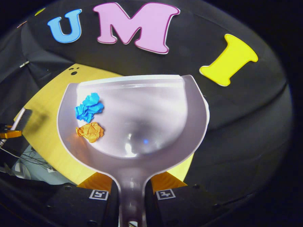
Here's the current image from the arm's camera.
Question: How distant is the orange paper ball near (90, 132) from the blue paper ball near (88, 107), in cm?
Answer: That's roughly 4.4 cm.

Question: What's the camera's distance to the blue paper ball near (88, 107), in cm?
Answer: Approximately 14.6 cm.

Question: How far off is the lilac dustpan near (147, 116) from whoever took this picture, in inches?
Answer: Its depth is about 6.5 in.

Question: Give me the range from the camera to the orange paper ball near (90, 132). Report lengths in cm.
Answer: It's 13.7 cm away.

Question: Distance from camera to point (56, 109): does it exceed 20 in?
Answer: No.

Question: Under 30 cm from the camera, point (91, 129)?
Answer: Yes.

